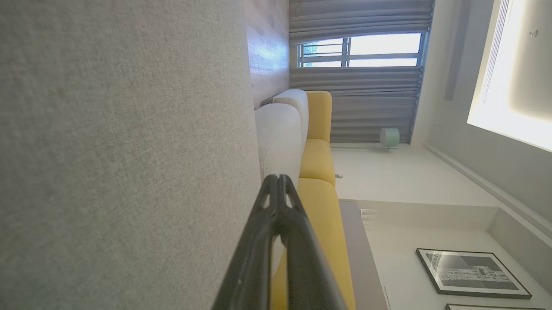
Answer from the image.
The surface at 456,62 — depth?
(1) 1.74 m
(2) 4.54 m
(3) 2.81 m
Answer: 3
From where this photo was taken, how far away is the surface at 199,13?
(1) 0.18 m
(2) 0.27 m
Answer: 1
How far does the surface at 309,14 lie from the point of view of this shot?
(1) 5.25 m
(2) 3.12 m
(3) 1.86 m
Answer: 2
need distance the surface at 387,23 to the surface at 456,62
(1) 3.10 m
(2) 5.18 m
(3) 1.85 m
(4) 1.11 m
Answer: 4
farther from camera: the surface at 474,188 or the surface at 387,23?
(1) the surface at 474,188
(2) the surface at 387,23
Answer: 2
